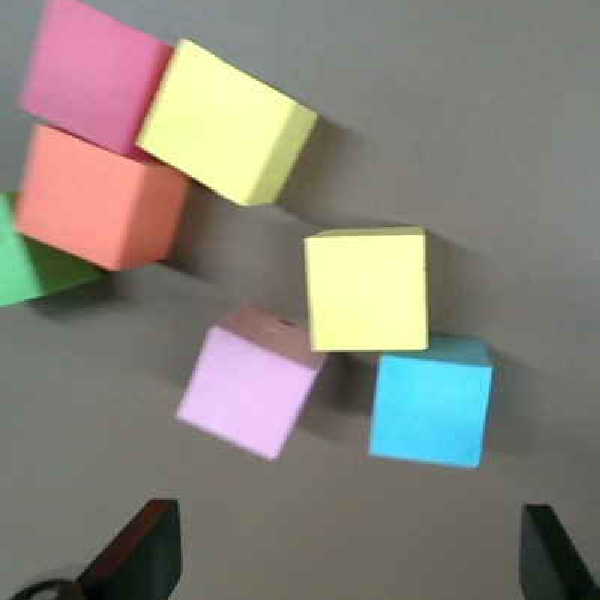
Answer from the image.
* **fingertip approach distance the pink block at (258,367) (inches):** 6.0
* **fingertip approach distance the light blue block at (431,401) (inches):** 6.0
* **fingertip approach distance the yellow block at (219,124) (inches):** 5.4
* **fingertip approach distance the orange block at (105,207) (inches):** 5.7
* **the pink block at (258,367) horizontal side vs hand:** left
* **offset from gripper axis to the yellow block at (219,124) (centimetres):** 7.4 to the left and 14.6 up
